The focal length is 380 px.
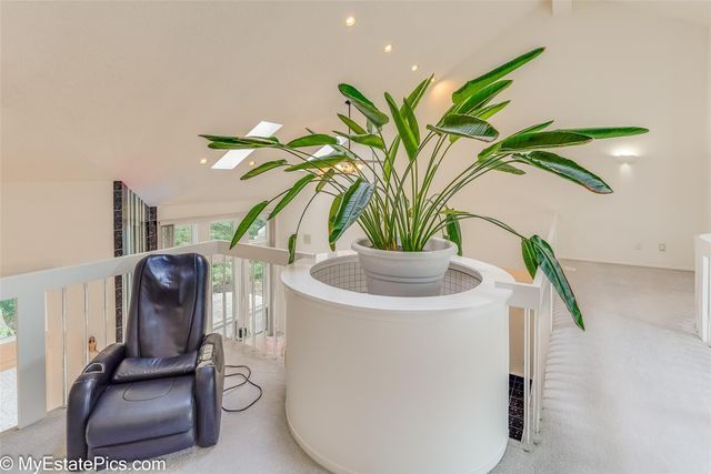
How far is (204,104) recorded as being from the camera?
163 inches

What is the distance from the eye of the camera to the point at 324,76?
15.9 feet

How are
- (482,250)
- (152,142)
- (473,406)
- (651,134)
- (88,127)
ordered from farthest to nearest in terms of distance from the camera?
(482,250) → (651,134) → (152,142) → (88,127) → (473,406)

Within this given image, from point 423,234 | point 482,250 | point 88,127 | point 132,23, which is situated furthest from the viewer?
point 482,250

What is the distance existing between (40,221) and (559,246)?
7.52 metres

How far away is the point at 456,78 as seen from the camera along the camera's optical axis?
7.04 m

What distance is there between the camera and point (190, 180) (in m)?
5.61

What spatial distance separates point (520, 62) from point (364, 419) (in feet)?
6.33

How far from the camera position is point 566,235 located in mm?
6473

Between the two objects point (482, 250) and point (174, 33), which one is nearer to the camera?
point (174, 33)

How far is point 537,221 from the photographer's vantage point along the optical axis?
261 inches

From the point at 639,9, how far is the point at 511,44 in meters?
1.78

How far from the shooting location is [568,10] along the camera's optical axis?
604 centimetres

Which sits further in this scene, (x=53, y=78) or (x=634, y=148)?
(x=634, y=148)

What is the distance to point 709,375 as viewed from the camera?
8.31 ft

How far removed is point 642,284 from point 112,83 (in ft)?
20.7

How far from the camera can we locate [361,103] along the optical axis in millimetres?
1902

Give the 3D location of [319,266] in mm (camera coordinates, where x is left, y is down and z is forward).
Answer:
(239, 199, 2506)

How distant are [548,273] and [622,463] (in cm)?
105

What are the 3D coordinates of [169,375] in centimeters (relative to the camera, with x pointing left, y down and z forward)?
(108, 81, 220)

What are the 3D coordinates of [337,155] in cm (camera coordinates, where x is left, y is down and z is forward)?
(10, -42, 197)

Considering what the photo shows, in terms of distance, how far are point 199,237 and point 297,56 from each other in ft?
12.5

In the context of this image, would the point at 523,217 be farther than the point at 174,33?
Yes
